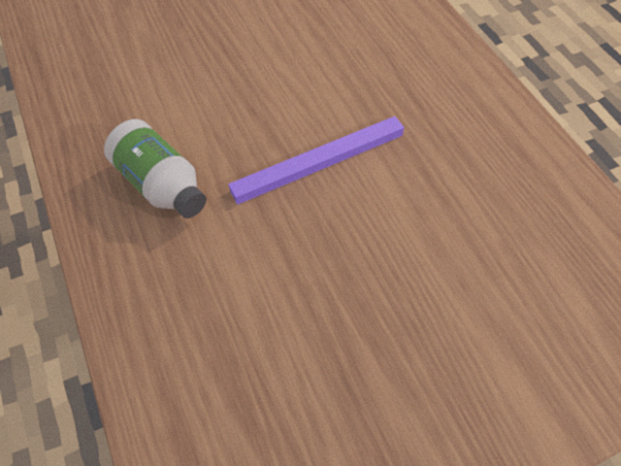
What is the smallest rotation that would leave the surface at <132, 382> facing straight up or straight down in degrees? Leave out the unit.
0
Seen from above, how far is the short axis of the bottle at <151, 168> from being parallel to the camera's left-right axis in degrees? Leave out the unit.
43
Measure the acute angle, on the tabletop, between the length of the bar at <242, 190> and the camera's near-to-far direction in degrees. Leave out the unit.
63
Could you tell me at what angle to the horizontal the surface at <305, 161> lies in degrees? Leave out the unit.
1
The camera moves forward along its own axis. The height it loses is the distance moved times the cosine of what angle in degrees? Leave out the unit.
32
